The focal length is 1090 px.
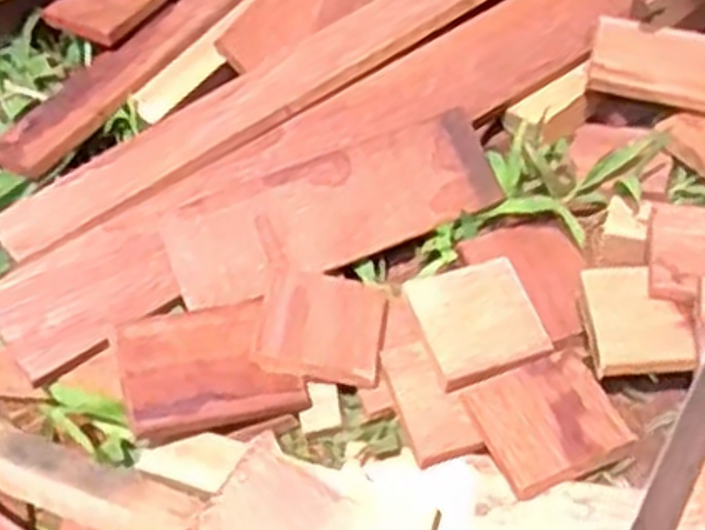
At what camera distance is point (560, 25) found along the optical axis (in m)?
0.701

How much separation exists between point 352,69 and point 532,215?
15.0 cm

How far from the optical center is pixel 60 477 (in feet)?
1.803

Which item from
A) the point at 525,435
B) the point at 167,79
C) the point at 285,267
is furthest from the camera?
the point at 167,79

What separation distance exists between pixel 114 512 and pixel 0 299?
0.484 feet

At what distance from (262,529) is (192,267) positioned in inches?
6.61

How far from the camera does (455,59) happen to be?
2.291 feet

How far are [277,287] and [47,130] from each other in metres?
0.225

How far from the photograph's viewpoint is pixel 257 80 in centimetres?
71.2

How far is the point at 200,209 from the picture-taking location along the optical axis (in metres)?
0.622

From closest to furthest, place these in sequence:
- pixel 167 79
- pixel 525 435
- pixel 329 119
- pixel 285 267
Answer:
1. pixel 525 435
2. pixel 285 267
3. pixel 329 119
4. pixel 167 79

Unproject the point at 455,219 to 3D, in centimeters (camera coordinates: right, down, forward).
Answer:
(6.1, -2.7, 64.6)

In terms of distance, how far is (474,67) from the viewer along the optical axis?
27.39 inches

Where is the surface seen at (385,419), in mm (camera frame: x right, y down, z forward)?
(18, 81, 576)

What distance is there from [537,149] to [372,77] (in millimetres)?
114

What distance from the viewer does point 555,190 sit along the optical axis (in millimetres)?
662

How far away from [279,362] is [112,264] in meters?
0.119

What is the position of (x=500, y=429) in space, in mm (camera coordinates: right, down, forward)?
(73, 81, 538)

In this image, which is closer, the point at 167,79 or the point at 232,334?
the point at 232,334

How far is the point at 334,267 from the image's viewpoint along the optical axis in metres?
0.620

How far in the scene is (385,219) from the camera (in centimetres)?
63.7

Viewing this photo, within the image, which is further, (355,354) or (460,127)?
(460,127)
